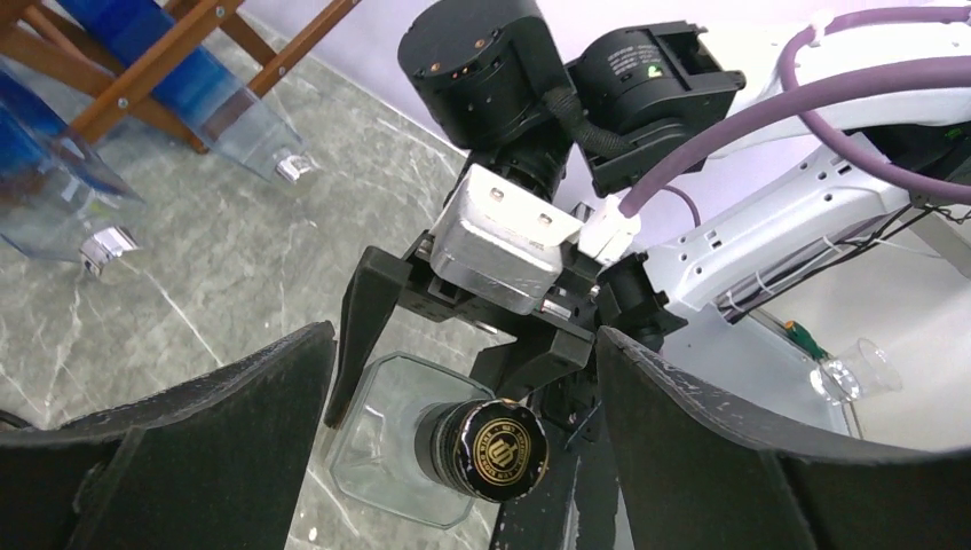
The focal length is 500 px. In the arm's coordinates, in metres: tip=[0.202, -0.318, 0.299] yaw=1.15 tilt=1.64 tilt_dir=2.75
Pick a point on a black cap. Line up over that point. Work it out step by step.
Black cap: at (480, 438)
Where the gripper would land: (379, 445)
Gap right in the picture ≈ 0.009 m
Gap up in the picture ≈ -0.028 m
Picture right, in the arm's axes = (cos(yaw), sin(yaw)) = (cos(1.15), sin(1.15)) = (0.408, 0.913)
Picture up, in the arm's axes = (-sin(yaw), cos(yaw)) = (-0.913, 0.408)
Move = gap right × picture right + gap up × picture up = 0.009 × (0.408, 0.913) + (-0.028) × (-0.913, 0.408) = (0.029, -0.003) m
Target = tip + move = (0.202, -0.318) + (0.029, -0.003) = (0.231, -0.321) m
Length of the move = √(0.029² + (-0.003)²) = 0.029 m
Lined up to begin with (within 0.02 m)? 0.029 ≥ 0.02, so no
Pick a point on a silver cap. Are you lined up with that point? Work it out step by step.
Silver cap: at (112, 241)
Where the gripper would land: (379, 445)
Gap right in the picture ≈ -0.171 m
Gap up in the picture ≈ 0.143 m
Picture right, in the arm's axes = (cos(yaw), sin(yaw)) = (cos(1.15), sin(1.15)) = (0.408, 0.913)
Picture up, in the arm's axes = (-sin(yaw), cos(yaw)) = (-0.913, 0.408)
Move = gap right × picture right + gap up × picture up = -0.171 × (0.408, 0.913) + 0.143 × (-0.913, 0.408) = (-0.200, -0.098) m
Target = tip + move = (0.202, -0.318) + (-0.200, -0.098) = (0.002, -0.416) m
Length of the move = √((-0.200)² + (-0.098)²) = 0.223 m
Lined up (within 0.02 m)? 0.223 ≥ 0.02, so no
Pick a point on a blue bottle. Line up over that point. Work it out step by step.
Blue bottle: at (69, 203)
Where the gripper would land: (379, 445)
Gap right in the picture ≈ -0.200 m
Gap up in the picture ≈ 0.153 m
Picture right, in the arm's axes = (cos(yaw), sin(yaw)) = (cos(1.15), sin(1.15)) = (0.408, 0.913)
Picture up, in the arm's axes = (-sin(yaw), cos(yaw)) = (-0.913, 0.408)
Move = gap right × picture right + gap up × picture up = -0.200 × (0.408, 0.913) + 0.153 × (-0.913, 0.408) = (-0.221, -0.120) m
Target = tip + move = (0.202, -0.318) + (-0.221, -0.120) = (-0.019, -0.438) m
Length of the move = √((-0.221)² + (-0.120)²) = 0.251 m
Lined up to begin with (within 0.02 m)? 0.251 ≥ 0.02, so no
